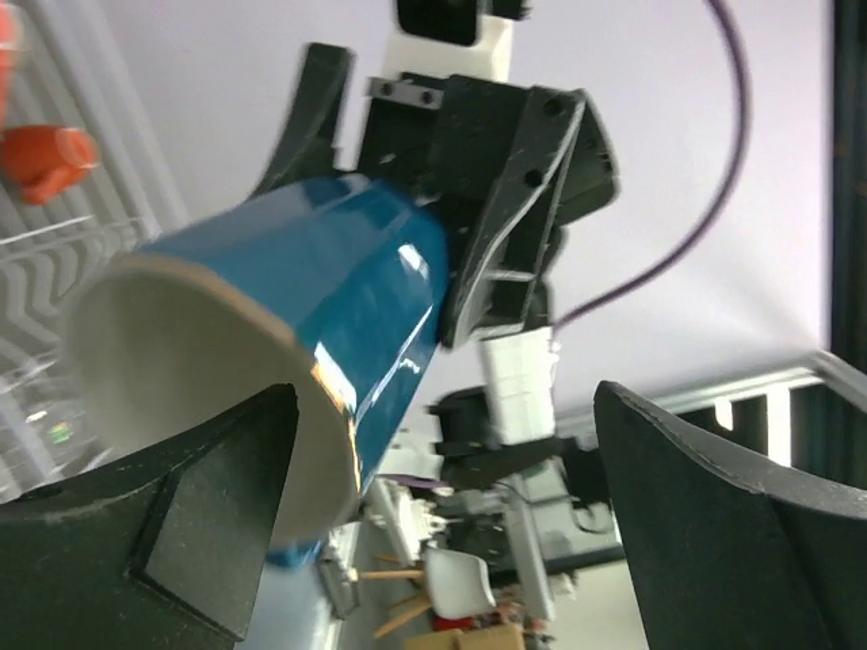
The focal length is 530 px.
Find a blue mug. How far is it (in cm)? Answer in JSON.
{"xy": [308, 287], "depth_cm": 11.2}
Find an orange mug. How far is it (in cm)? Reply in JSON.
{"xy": [46, 159], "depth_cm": 47.4}
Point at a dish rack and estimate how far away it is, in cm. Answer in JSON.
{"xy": [58, 243], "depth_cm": 54.1}
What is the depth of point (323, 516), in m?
0.127
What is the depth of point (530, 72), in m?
0.682
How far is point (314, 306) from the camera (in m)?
0.109
